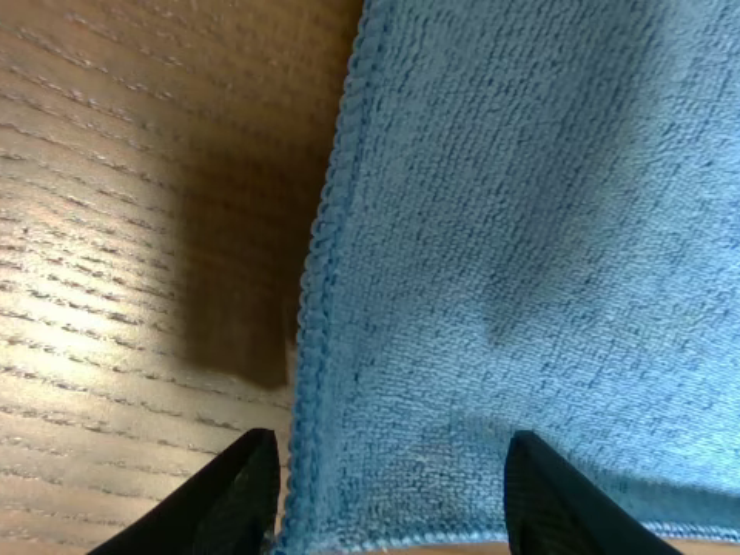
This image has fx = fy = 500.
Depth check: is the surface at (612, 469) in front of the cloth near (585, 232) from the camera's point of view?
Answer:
no
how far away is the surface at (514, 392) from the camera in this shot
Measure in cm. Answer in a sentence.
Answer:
The range from the camera to the surface at (514, 392) is 11.8 centimeters.
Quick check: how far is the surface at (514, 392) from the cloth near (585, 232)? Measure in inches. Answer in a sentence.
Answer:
The direct distance between the surface at (514, 392) and the cloth near (585, 232) works out to 1.6 inches.
